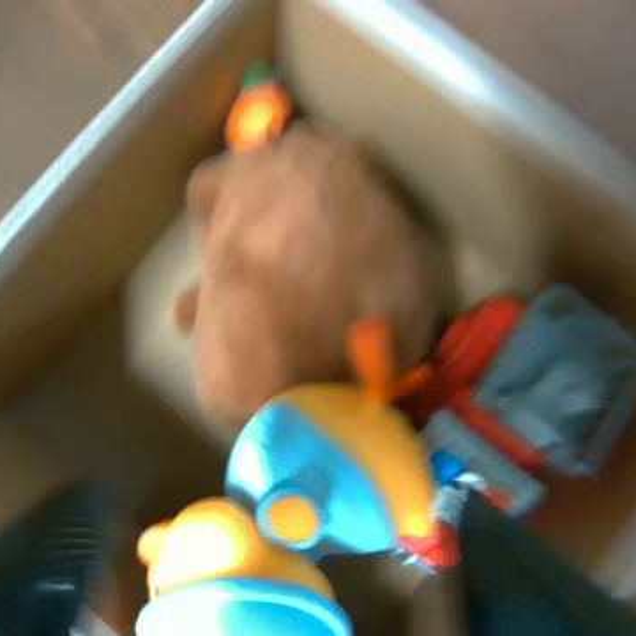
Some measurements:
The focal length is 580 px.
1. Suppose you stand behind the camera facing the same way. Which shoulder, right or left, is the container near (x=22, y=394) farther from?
right
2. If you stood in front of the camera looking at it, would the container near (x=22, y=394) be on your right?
yes
